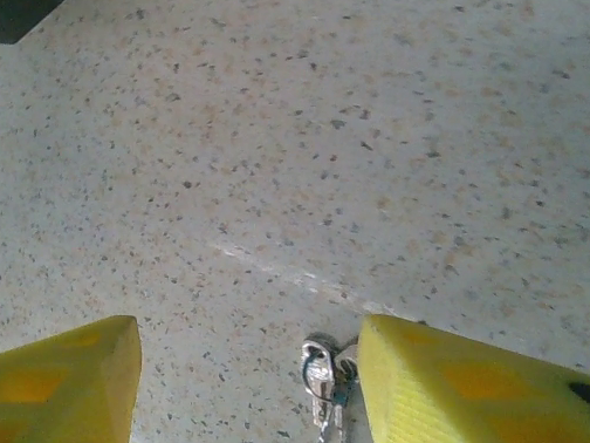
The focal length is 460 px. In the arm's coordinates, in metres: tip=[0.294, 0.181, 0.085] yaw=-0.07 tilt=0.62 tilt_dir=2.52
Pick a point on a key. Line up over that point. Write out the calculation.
Key: at (324, 384)
Spot straight below the gripper: (362, 240)
Gap right in the image ≈ -0.013 m
Gap up in the image ≈ -0.059 m
Image right, in the arm's axes = (cos(yaw), sin(yaw)) = (cos(-0.07), sin(-0.07)) = (0.998, -0.070)
Image up, in the arm's axes = (-sin(yaw), cos(yaw)) = (0.070, 0.998)
Move = gap right × image right + gap up × image up = -0.013 × (0.998, -0.070) + (-0.059) × (0.070, 0.998) = (-0.017, -0.058) m
New position = tip + move = (0.294, 0.181) + (-0.017, -0.058) = (0.277, 0.123) m
Distance to move = √((-0.017)² + (-0.058)²) = 0.060 m
Lined up before the move (within 0.02 m)? 0.060 ≥ 0.02, so no
